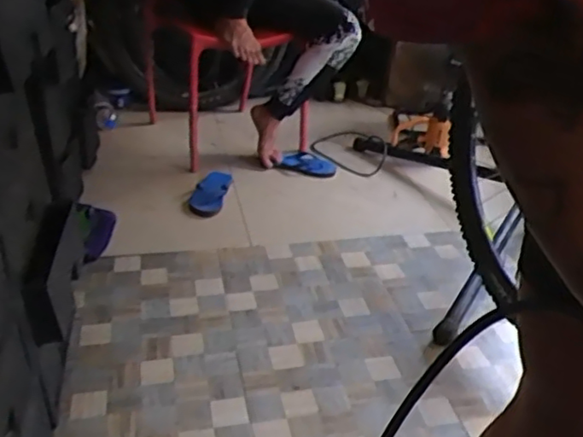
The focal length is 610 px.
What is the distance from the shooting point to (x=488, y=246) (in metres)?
1.435

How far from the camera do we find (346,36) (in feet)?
6.684

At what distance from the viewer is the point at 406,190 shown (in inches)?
83.78

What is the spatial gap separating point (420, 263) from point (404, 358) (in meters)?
0.412

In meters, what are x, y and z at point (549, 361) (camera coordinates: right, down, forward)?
(0.212, 0.117, 0.498)

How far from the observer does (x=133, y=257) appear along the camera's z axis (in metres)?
1.545

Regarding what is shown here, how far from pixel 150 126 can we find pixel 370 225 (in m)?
0.967

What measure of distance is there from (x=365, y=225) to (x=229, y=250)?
454 mm

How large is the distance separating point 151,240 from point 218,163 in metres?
0.631

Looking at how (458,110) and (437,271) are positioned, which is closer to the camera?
(458,110)

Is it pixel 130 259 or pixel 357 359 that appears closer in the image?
pixel 357 359

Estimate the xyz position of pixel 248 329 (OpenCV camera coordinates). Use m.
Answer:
(-0.098, 0.255, 1.388)

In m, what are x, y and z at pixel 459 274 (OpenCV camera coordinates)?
(0.453, 0.151, 1.635)

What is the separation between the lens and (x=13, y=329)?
0.867m

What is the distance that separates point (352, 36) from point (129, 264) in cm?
109.6

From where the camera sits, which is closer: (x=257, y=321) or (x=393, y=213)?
(x=257, y=321)

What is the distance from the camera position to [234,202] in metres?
1.931

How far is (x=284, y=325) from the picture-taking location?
141.4 centimetres

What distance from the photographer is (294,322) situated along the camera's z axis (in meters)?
1.431

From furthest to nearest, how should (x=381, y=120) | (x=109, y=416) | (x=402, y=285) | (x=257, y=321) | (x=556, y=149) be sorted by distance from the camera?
(x=381, y=120), (x=402, y=285), (x=257, y=321), (x=109, y=416), (x=556, y=149)

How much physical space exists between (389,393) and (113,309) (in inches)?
25.31

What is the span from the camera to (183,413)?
114.7 centimetres

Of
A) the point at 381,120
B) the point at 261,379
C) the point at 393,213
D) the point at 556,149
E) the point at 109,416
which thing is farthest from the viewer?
the point at 381,120
